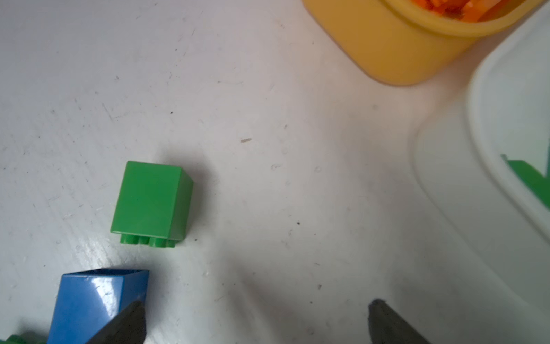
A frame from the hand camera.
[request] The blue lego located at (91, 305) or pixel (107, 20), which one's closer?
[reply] The blue lego located at (91, 305).
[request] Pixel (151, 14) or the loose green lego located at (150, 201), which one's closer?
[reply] The loose green lego located at (150, 201).
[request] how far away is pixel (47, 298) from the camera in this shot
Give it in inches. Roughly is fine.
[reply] 5 inches.
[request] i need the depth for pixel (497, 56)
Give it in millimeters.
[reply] 129 millimeters.
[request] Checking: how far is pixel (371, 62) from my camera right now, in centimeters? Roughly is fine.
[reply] 18 centimeters.
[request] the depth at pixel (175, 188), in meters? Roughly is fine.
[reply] 0.13 meters.
